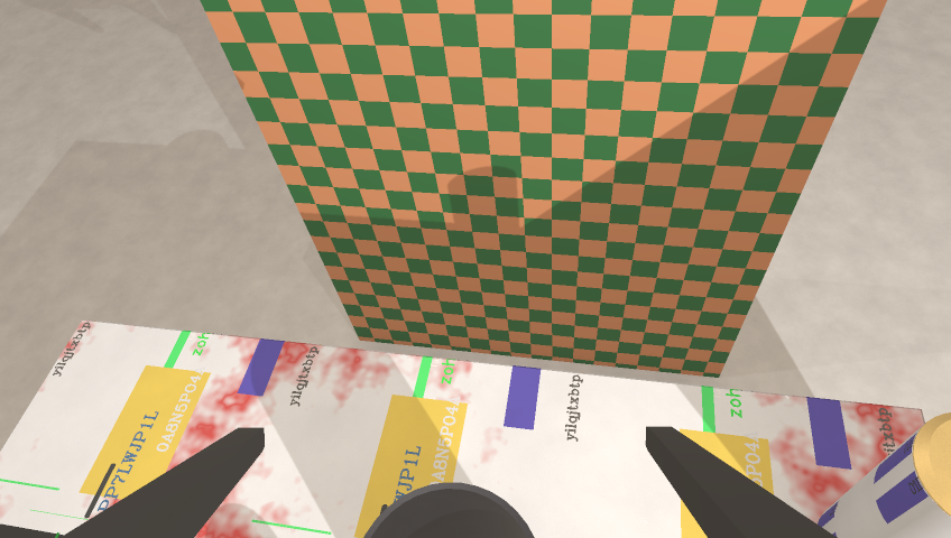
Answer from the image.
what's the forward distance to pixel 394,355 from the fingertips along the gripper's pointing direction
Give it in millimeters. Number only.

317

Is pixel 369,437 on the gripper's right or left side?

left

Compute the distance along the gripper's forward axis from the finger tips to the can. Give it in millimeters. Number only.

118

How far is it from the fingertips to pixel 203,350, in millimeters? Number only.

396

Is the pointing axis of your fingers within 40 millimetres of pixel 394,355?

No

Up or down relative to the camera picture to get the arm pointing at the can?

down

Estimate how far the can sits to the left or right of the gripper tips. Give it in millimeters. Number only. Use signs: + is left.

-189

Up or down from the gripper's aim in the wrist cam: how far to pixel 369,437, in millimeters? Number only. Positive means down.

102

